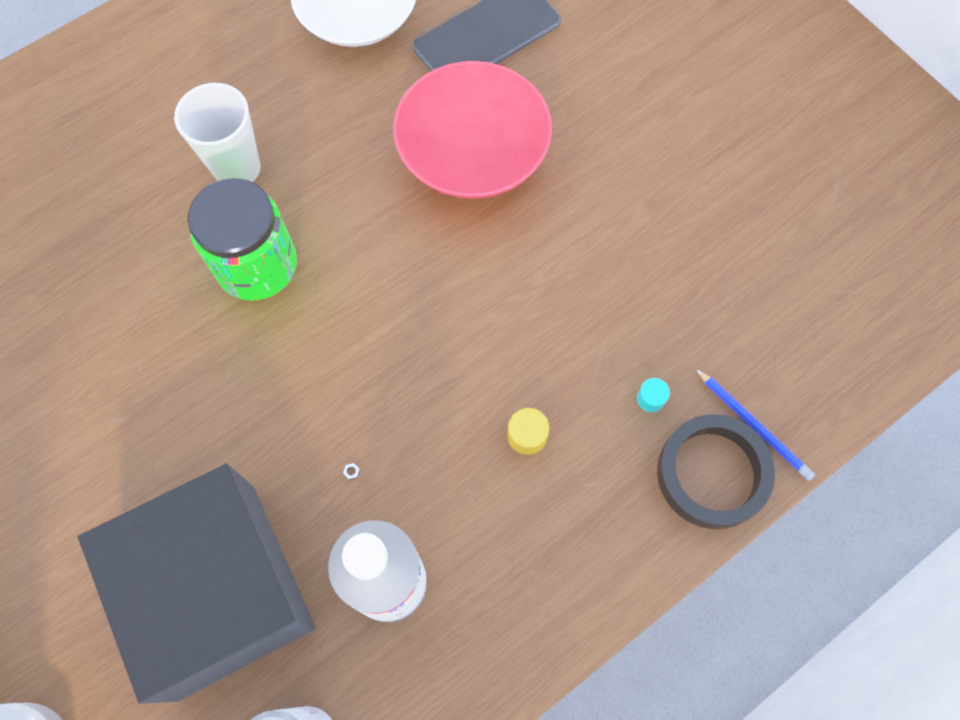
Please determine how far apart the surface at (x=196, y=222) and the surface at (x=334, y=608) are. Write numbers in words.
thirty-six centimetres
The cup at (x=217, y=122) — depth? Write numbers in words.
eighty-nine centimetres
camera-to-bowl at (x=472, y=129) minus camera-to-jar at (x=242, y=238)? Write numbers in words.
fifteen centimetres
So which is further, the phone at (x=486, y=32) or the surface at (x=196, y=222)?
the phone at (x=486, y=32)
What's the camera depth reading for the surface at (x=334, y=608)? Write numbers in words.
seventy-eight centimetres
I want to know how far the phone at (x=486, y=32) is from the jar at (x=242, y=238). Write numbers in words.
thirty-eight centimetres
